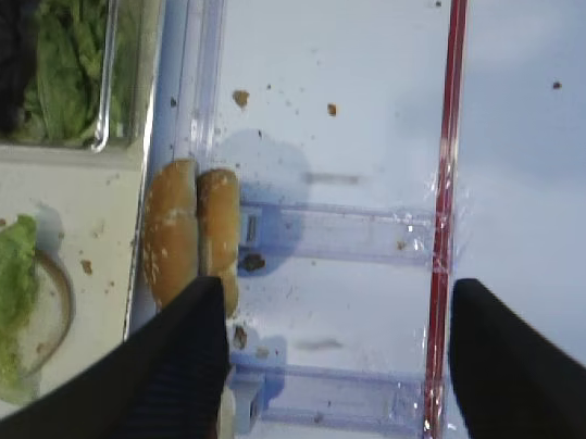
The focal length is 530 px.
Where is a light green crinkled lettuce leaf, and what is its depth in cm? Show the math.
Location: (13, 287)
Opposite edges: (13, 224), (13, 402)
Span in pixels = 402 - 224 = 178 px
Actual span ≈ 11.5 cm
Depth = focal length · actual span / span in pixels = 530 · 11.5 / 178 = 34.2 cm
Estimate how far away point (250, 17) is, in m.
0.366
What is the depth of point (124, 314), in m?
0.352
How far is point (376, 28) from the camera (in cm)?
36.0
